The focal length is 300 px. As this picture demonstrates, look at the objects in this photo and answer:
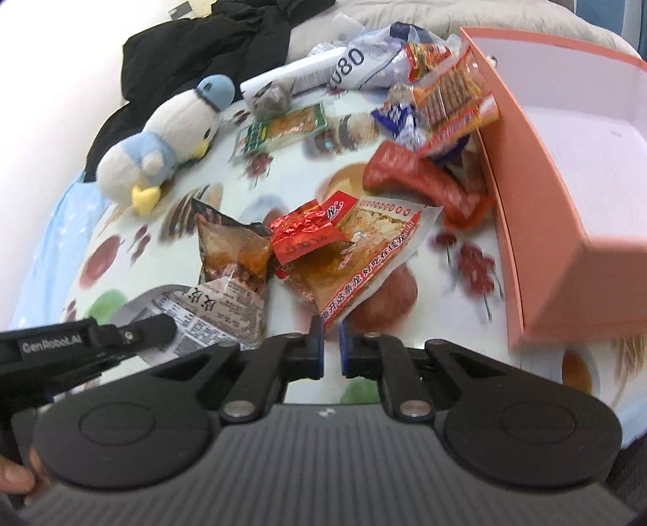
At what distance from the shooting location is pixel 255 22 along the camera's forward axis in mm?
553

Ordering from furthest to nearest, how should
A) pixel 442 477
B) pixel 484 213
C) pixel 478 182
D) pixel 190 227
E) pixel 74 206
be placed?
pixel 74 206 → pixel 190 227 → pixel 478 182 → pixel 484 213 → pixel 442 477

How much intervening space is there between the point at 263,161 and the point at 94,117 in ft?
4.901

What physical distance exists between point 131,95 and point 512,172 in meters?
0.760

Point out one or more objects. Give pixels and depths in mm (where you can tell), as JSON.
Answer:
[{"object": "pink box", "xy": [538, 194], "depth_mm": 130}, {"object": "wafer pack", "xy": [453, 97], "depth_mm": 240}, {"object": "plush penguin", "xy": [161, 150], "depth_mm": 366}, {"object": "crinkled red packet", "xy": [307, 235]}, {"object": "orange snack packet", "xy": [360, 263]}, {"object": "red sausage pack", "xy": [420, 178], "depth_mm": 248}]

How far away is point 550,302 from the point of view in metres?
0.116

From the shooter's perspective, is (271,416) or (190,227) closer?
(271,416)

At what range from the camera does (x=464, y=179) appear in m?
0.275

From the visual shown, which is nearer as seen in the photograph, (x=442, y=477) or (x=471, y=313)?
(x=442, y=477)

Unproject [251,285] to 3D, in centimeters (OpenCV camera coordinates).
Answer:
(-5.9, 2.6, 22.3)

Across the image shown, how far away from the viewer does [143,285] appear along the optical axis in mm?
308

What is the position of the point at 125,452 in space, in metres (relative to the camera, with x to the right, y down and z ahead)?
(-0.037, 0.037, 0.035)

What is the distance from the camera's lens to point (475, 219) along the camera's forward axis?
0.228 meters

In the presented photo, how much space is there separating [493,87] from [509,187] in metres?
0.082

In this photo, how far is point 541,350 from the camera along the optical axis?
0.163 m

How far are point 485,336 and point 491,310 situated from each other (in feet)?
0.071

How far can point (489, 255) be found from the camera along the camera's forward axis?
0.222 meters

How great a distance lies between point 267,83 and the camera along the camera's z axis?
0.436 m
